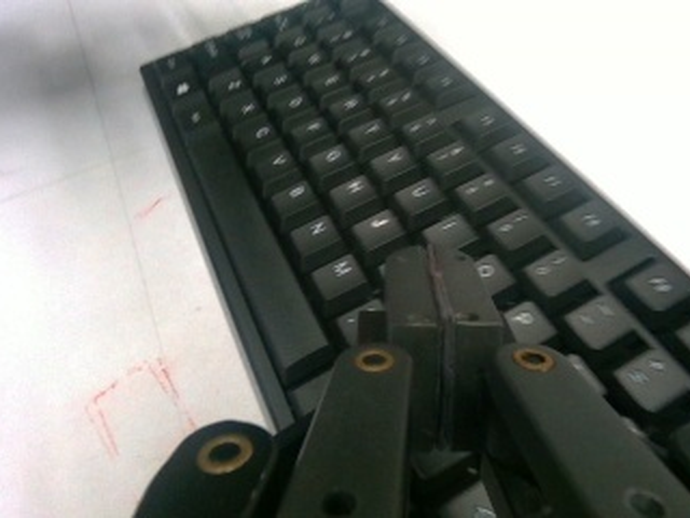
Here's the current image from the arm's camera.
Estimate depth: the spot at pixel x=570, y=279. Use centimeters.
Close to 13.3 cm.
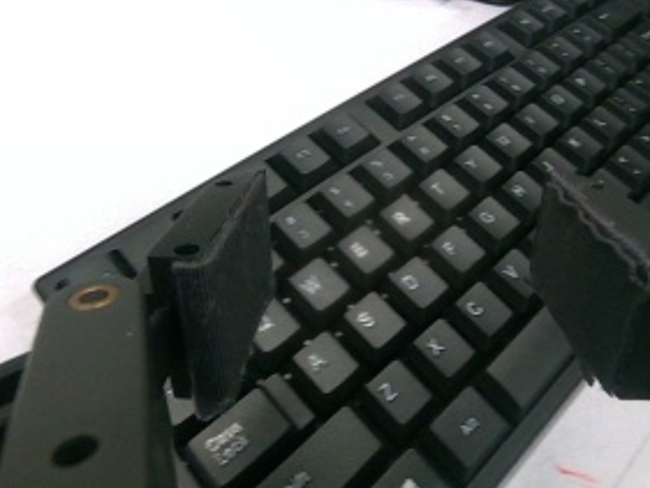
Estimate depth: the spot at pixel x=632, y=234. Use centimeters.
Close to 7.9 cm.
